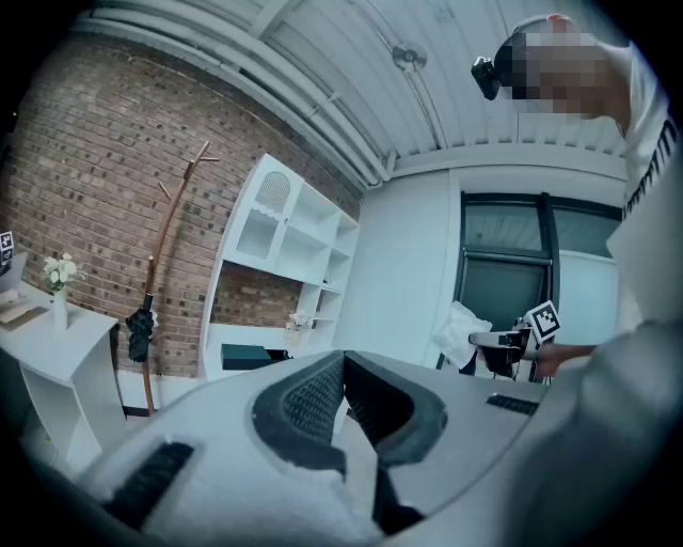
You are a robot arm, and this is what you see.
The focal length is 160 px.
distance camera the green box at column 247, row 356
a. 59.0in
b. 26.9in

b

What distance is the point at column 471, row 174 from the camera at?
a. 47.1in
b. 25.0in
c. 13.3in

a

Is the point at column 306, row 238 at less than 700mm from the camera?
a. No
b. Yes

a

